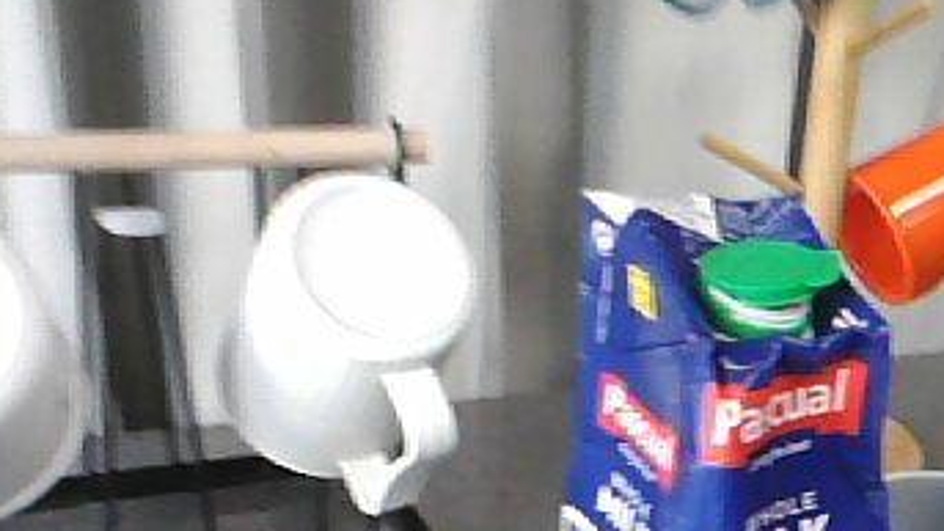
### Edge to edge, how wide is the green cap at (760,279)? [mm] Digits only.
28

